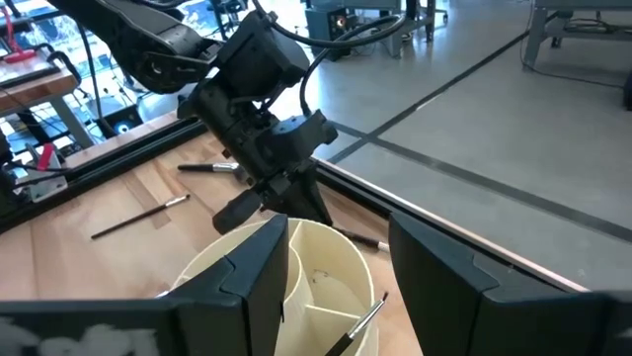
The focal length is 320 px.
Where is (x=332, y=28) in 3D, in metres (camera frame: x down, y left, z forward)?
(-1.461, -0.178, 3.195)

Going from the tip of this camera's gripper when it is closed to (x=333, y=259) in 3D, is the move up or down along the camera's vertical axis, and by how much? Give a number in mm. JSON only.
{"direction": "down", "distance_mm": 49}

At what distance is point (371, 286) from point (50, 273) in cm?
42.0

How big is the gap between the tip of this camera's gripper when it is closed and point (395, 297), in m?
0.23

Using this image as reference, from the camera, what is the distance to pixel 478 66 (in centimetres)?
270.8

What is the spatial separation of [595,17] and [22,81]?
11.849 ft

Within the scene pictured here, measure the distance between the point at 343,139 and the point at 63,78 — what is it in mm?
1485

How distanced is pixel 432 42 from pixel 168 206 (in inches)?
139.28

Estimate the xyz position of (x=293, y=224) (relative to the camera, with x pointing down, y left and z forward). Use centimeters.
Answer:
(4.3, 1.8, 27.5)

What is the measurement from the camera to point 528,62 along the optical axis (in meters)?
2.52

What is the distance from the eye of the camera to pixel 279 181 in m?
0.36

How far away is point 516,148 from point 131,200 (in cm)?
190.2

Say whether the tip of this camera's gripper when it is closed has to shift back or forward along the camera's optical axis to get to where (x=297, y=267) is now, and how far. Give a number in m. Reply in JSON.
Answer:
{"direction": "forward", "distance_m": 0.101}

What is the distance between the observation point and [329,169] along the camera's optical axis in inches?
17.94

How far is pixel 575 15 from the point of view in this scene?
2439mm

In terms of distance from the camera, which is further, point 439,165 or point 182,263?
point 439,165

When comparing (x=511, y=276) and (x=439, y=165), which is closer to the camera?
(x=511, y=276)

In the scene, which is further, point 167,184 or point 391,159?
point 391,159

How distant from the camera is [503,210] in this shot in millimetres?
1444

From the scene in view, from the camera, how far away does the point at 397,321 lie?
28.5cm

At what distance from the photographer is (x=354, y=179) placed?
426 mm

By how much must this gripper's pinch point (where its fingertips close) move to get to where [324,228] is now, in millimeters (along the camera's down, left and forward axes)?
(25, 2, 152)

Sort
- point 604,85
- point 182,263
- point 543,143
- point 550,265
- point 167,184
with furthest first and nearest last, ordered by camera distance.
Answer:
point 604,85 → point 543,143 → point 550,265 → point 167,184 → point 182,263

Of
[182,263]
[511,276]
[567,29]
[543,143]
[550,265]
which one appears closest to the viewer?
[511,276]

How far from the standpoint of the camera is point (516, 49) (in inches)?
112.13

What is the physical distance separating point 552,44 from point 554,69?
1.688 ft

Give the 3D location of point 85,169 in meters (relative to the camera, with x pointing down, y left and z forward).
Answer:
(-0.009, 0.413, 0.574)
